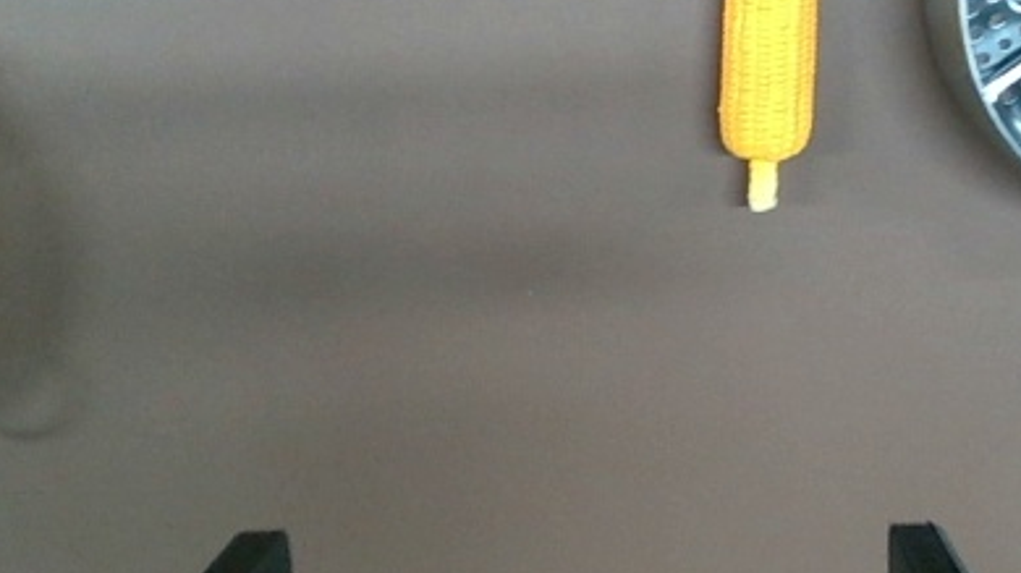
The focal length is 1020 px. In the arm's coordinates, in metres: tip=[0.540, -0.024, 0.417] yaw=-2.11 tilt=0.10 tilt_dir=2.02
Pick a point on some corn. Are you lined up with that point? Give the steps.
Corn: pixel (768, 77)
Spot straight below the gripper: (675, 131)
Gap right in the picture ~ 0.049 m
Gap up in the picture ~ 0.034 m
Picture right, in the arm's axes = (cos(yaw), sin(yaw)) = (cos(-2.11), sin(-2.11)) = (-0.513, -0.858)
Picture up, in the arm's axes = (-sin(yaw), cos(yaw)) = (0.858, -0.513)
Move = gap right * picture right + gap up * picture up = 0.049 * (-0.513, -0.858) + 0.034 * (0.858, -0.513) = (0.004, -0.059) m
Goal = tip + move = (0.540, -0.024) + (0.004, -0.059) = (0.544, -0.083) m
Distance to move = sqrt(0.004**2 + (-0.059)**2) = 0.059 m
Lined up (within 0.02 m)? 0.059 >= 0.02, so no
